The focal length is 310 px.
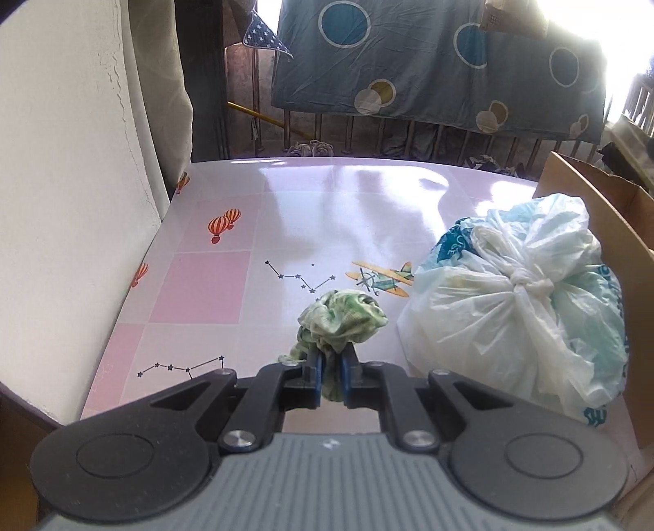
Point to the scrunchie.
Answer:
(343,316)

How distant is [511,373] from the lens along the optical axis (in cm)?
17.5

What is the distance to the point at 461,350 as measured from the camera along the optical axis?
0.629 ft

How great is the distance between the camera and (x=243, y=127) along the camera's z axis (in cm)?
129.5

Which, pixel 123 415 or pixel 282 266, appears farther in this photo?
pixel 282 266

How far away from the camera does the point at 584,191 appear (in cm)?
26.1

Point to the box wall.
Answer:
(605,228)

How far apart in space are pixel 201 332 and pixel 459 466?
25.1cm

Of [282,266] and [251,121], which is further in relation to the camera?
[251,121]

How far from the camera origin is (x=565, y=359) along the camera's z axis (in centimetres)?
15.1

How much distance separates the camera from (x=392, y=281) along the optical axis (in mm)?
302

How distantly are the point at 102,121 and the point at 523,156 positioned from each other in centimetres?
181.2

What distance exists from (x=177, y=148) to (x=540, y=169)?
1818 millimetres

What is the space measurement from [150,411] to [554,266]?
25.6 centimetres

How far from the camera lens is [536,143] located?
50.19 inches

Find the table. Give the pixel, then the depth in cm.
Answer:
(285, 212), 37.2 cm

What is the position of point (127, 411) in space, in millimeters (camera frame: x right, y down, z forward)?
(-52, 34, 61)

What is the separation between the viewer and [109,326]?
25.6 centimetres

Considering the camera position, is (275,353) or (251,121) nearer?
(275,353)

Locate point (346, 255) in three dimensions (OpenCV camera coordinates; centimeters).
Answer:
(1.9, -2.4, 32.5)
